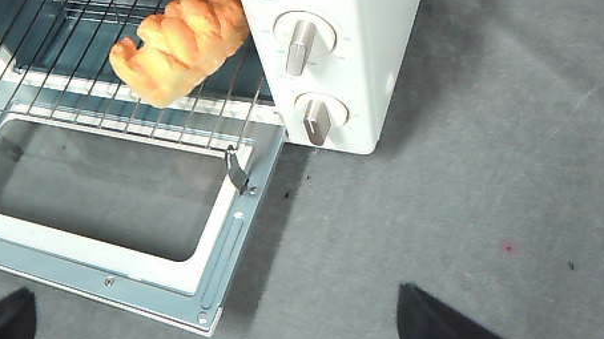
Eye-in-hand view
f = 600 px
required fingertip move to reach the golden-orange bread: Left 0.019 metres / up 0.002 metres / forward 0.304 metres
